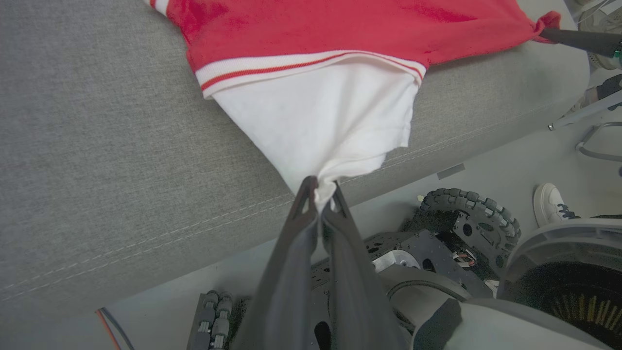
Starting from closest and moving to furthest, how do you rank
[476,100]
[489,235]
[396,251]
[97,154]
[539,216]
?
[97,154]
[476,100]
[396,251]
[489,235]
[539,216]

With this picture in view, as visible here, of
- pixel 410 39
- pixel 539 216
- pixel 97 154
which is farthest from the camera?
pixel 539 216

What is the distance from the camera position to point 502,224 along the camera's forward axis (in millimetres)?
492

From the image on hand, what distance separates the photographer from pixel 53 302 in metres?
0.134

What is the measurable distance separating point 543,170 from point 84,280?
138.7 cm

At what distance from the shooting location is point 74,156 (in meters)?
0.134

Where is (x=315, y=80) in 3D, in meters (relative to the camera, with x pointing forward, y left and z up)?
(0.168, -0.003, 0.060)

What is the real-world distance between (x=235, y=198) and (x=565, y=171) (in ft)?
4.847

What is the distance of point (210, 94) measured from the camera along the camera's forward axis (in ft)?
0.478

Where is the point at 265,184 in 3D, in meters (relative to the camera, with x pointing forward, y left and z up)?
(0.180, 0.035, -0.014)

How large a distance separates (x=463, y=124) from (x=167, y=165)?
29.0 centimetres

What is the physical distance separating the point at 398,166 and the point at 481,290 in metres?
0.459

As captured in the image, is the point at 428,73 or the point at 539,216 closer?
the point at 428,73

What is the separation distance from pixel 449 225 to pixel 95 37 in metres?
0.592

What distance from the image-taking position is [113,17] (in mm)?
146

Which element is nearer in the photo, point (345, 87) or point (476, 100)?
point (345, 87)

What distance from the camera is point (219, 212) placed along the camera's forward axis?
0.169 metres

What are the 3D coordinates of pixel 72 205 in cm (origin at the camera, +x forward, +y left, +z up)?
(13.3, 13.9, -2.4)

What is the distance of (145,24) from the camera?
15.2cm

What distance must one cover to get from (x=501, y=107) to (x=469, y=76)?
0.068m

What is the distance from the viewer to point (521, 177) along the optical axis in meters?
0.902

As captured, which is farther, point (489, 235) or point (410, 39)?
point (489, 235)

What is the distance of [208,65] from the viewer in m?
0.145
